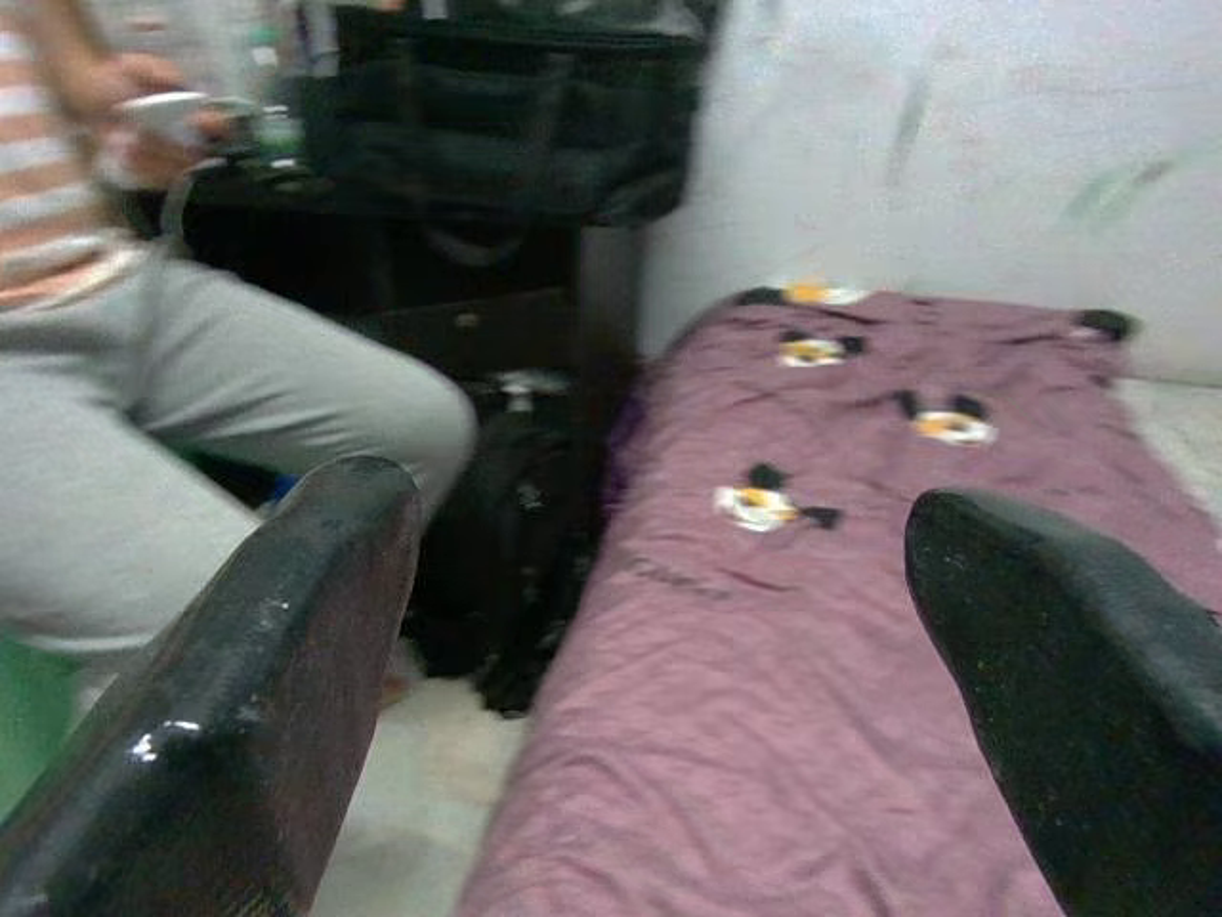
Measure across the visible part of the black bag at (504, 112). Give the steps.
Physical size ~ 51.9 cm
Edges: (304, 112), (694, 112)
Size in pixels = 694 - 304 = 390 px
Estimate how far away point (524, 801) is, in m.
0.53
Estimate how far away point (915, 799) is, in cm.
51.4
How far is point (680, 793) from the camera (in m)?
0.51
